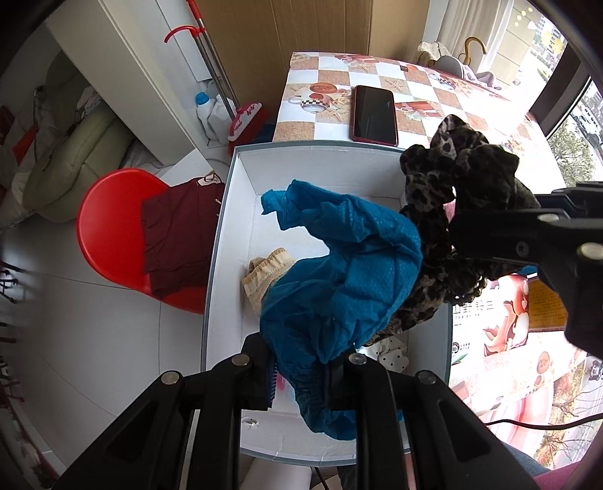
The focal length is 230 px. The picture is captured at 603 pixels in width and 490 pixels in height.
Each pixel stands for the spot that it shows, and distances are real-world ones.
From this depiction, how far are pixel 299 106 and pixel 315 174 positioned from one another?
194 mm

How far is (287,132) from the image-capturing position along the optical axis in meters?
0.332

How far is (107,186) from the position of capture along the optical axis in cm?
41.3

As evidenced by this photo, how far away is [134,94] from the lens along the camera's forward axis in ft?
1.800

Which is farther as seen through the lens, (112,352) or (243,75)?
(112,352)

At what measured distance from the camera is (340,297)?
67mm

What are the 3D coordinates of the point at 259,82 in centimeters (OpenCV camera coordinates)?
(-13.6, -64.9, 67.6)

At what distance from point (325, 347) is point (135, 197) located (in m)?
0.640

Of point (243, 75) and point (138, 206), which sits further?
point (243, 75)

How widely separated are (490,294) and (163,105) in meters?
1.060

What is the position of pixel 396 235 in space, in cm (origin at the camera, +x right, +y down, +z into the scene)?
(3.2, -0.7, 6.9)

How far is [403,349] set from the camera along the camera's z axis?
223 millimetres

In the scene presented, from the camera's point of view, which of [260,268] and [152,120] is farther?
[152,120]

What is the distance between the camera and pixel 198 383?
6.6 cm

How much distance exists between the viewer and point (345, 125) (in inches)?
12.96

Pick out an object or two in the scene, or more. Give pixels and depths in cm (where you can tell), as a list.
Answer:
- blue cloth (339, 271): 7.1 cm
- white box (226, 211): 20.4 cm
- colourful package (509, 313)
- red stool (109, 234): 44.3 cm
- dotted cloth (394, 352): 20.5 cm
- tan sock (264, 271): 23.1 cm

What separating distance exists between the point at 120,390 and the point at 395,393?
4.403 ft

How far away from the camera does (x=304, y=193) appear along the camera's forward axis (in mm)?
87
